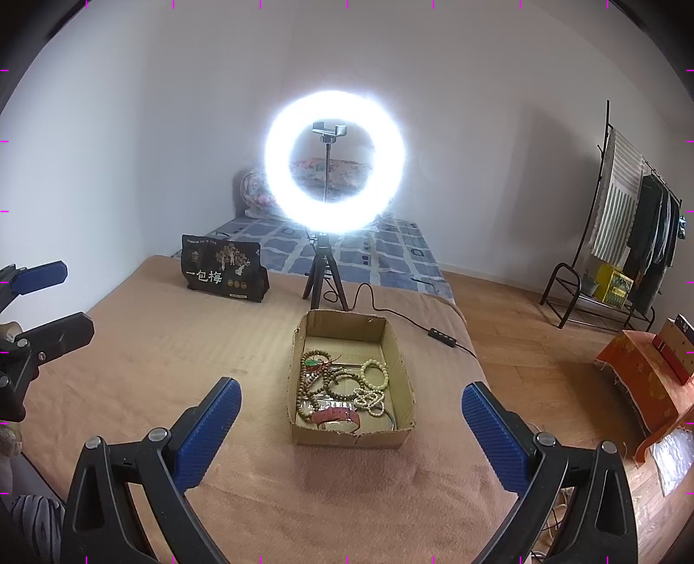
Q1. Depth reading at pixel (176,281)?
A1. The depth is 0.640 m.

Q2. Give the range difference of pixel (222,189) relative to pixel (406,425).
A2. Depth difference is 0.735 m.

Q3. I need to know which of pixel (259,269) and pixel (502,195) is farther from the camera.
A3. Pixel (502,195) is more distant.

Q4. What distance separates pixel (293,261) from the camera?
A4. It's 0.872 m away.

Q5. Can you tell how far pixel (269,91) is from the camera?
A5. Roughly 1.169 m.

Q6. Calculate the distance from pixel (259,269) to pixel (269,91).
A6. 1.336 m or so.

